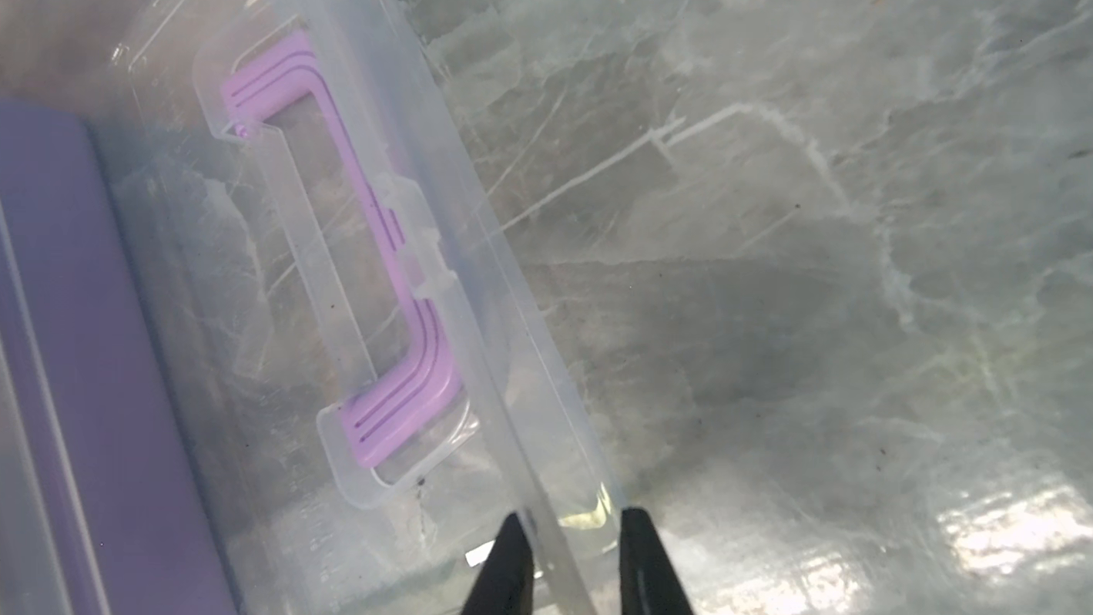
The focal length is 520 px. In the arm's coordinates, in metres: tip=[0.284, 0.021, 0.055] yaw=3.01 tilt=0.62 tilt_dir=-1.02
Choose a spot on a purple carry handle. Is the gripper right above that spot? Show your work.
Purple carry handle: at (404, 399)
Where the gripper would land: (639, 446)
Error right in the image ≈ -0.076 m
Error up in the image ≈ 0.003 m
Image right, in the arm's axes = (cos(yaw), sin(yaw)) = (cos(3.01), sin(3.01)) = (-0.991, 0.131)
Image up, in the arm's axes = (-sin(yaw), cos(yaw)) = (-0.131, -0.991)
Move = error right · image right + error up · image up = -0.076 · (-0.991, 0.131) + 0.003 · (-0.131, -0.991) = (0.075, -0.013) m
Target = tip + move = (0.284, 0.021) + (0.075, -0.013) = (0.359, 0.008) m
Distance to move = √(0.075² + (-0.013)²) = 0.076 m
Lined up (within 0.02 m)? 0.076 ≥ 0.02, so no
